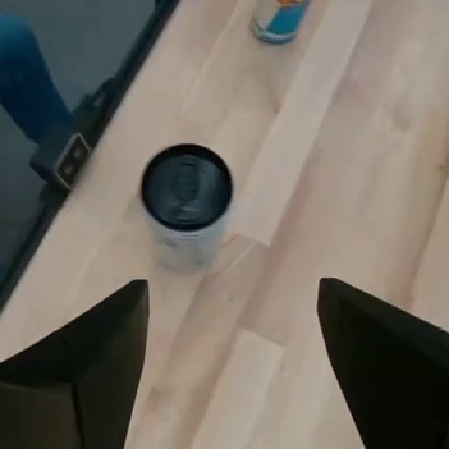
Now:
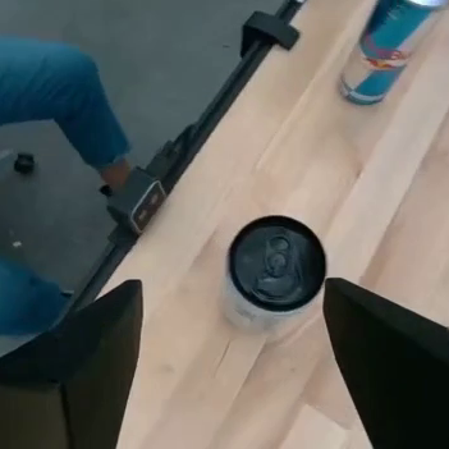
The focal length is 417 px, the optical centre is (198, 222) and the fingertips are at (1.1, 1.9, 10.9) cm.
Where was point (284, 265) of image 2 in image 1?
[194, 189]
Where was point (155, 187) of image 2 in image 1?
[77, 140]
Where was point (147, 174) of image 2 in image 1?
[68, 129]
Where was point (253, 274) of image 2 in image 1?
[167, 201]
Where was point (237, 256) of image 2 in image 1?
[150, 187]
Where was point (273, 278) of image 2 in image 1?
[185, 201]
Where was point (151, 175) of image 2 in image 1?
[72, 129]
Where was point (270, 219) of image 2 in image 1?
[179, 148]
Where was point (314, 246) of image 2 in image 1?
[219, 168]
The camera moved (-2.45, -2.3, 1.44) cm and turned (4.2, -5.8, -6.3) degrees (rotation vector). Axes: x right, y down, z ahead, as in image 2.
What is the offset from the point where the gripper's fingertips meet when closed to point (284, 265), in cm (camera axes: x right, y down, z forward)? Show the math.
In image 1: (194, 189)
Lens distortion: small
Corrected for the turn = (194, 189) rotated by (-4.2, 5.8, 6.3) degrees = (238, 222)
Disparity in x = 238 − 284 = -46 px
Pixels from centre = 238 − 198 = 40 px
Depth = (focal length × move right − pixels from centre × move ahead) / disparity = (417 × (-2.45) − 40 × 1.44) / (-46) = (-1021.65 − 57.6) / (-46) = -1079.25 / (-46) = 23.5 cm
Right of the camera = (x − centre x) × depth / focal length = (284 − 198) × 23.5 / 417 = 4.8 cm
Down from the camera = (y − centre y) × depth / focal length = (265 − 222) × 23.5 / 417 = 2.4 cm
From the fingertips = (right, down, depth) − fingertips = (4.8, 2.4, 23.5) − (1.1, 1.9, 10.9) = (3.7, 0.5, 12.6) cm
Between the fingers? no
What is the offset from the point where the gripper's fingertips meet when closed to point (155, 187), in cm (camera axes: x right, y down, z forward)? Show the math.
In image 1: (77, 140)
Lens distortion: small
Corrected for the turn = (77, 140) rotated by (-4.2, 5.8, 6.3) degrees = (130, 163)
Disparity in x = 130 − 155 = -25 px
Pixels from centre = 130 − 198 = -68 px
Depth = (focal length × move right − pixels from centre × move ahead) / disparity = (417 × (-2.45) − (-68) × 1.44) / (-25) = (-1021.65 − (-97.92)) / (-25) = -923.73 / (-25) = 36.9 cm
Right of the camera = (x − centre x) × depth / focal length = (155 − 198) × 36.9 / 417 = -3.8 cm
Down from the camera = (y − centre y) × depth / focal length = (187 − 222) × 36.9 / 417 = -3.1 cm
From the fingertips = (right, down, depth) − fingertips = (-3.8, -3.1, 36.9) − (1.1, 1.9, 10.9) = (-4.9, -5.0, 26.0) cm
Between the fingers? no
